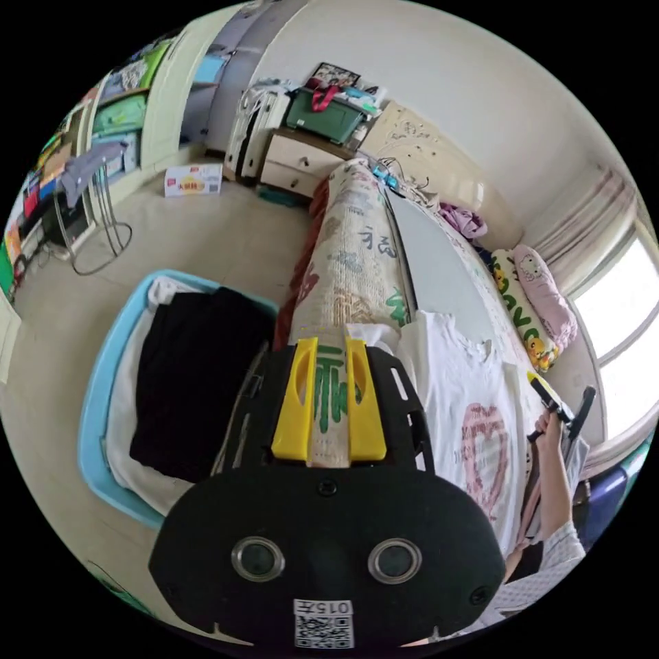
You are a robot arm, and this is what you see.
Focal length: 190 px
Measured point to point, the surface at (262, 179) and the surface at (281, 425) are 151 centimetres apart.
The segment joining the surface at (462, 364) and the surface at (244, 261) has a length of 90 centimetres.
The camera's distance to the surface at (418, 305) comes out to 35 centimetres.
